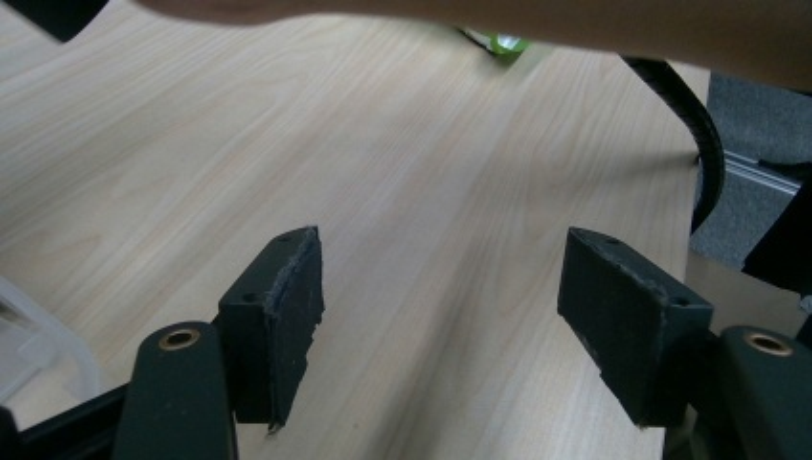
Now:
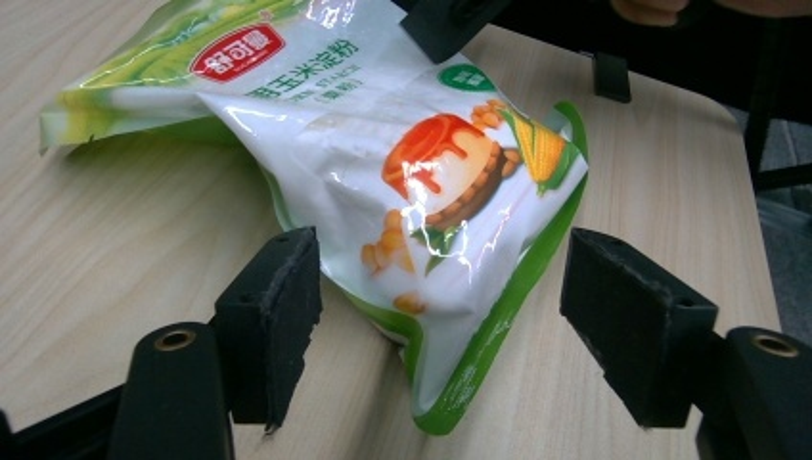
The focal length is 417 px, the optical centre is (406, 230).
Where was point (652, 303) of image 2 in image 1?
on the gripper
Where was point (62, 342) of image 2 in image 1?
[311, 34]
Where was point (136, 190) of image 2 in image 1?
out of view
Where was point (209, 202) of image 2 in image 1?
out of view
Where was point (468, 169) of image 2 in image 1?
out of view
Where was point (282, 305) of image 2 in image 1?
on the gripper
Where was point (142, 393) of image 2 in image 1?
on the gripper
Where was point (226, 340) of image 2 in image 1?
on the gripper
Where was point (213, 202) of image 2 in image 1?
out of view
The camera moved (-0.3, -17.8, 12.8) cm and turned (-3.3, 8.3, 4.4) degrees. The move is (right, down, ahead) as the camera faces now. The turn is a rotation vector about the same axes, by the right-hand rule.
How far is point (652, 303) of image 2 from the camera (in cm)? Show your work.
Same point in image 1: it moves with the camera, so can't triangulate
Depth by eye ≈ 7.2 cm
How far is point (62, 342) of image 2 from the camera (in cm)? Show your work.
Same point in image 1: (311, 34)
Lens distortion: small
Without the rotation = (311, 34) rotated by (3.3, -8.3, -4.4) degrees = (224, 4)
Shift in y = 4 − 342 = -338 px
Pixels from centre = 4 − 230 = -226 px
Depth = (focal length × move down − pixels from centre × move ahead) / shift = (417 × (-17.8) − (-226) × 12.8) / (-338) = (-7422.6 − (-2892.8)) / (-338) = -4529.8 / (-338) = 13.4 cm
